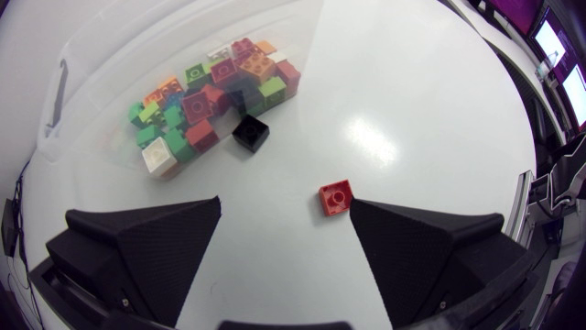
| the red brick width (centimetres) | 3.6 |
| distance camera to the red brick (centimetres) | 21.8 |
